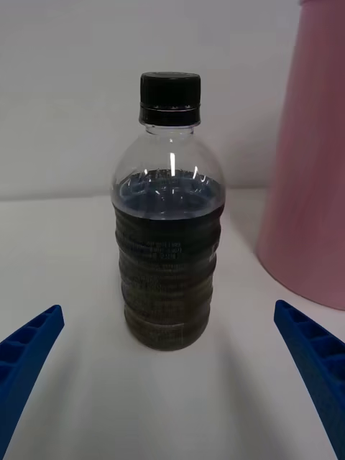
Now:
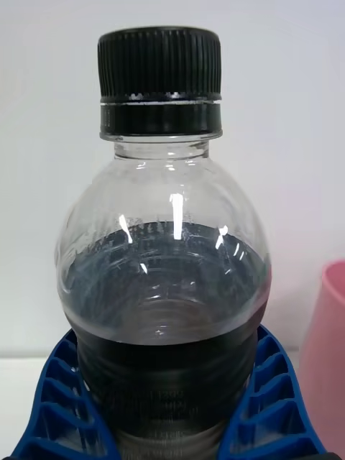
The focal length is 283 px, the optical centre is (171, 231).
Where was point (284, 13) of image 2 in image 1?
out of view
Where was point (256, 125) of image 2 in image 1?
out of view
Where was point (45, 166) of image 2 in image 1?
out of view
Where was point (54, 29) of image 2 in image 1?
out of view
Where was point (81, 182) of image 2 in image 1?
out of view
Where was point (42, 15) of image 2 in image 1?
out of view
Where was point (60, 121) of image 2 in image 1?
out of view
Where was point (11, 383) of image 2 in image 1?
out of view
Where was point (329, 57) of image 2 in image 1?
out of view
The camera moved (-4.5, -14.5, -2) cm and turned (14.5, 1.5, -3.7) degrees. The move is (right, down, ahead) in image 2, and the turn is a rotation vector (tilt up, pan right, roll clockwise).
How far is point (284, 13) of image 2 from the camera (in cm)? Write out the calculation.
In image 1: out of view, so can't triangulate
Estimated depth ≈ 32.4 cm
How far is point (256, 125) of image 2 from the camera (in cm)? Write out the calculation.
In image 1: out of view, so can't triangulate
Estimated depth ≈ 36.1 cm
